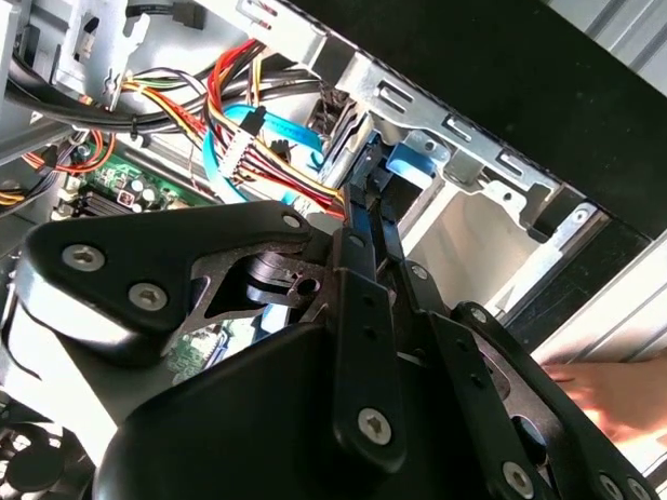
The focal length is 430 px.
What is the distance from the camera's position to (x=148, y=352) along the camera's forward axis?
7.0 centimetres

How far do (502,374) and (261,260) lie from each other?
68mm

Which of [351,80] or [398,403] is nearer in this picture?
[398,403]

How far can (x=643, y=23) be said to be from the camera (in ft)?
0.874

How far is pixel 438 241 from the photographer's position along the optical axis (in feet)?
0.960

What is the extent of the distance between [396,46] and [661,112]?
3.23 inches

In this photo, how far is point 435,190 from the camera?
0.536 feet

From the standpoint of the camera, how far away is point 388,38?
0.118 m

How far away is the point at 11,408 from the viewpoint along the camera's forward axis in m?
0.341

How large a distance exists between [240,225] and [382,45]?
6.6cm

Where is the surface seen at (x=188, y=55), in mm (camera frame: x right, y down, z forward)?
(-95, -128, 278)

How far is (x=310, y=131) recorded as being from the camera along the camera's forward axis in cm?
19.8

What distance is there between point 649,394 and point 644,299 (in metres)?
0.081

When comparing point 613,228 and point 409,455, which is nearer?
point 409,455

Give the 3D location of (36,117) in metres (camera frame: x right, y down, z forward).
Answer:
(-0.170, -0.076, 0.241)

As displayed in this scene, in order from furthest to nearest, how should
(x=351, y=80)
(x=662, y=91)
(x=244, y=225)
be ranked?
(x=662, y=91), (x=351, y=80), (x=244, y=225)

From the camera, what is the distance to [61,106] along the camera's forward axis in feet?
0.712

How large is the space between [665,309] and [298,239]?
39.9cm

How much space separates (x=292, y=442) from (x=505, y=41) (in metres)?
0.116

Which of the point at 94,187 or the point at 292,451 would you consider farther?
the point at 94,187

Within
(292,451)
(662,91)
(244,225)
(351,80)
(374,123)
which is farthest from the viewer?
(662,91)

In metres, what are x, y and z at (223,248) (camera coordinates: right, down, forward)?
(-0.023, 0.000, 0.091)

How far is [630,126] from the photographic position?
0.128 m
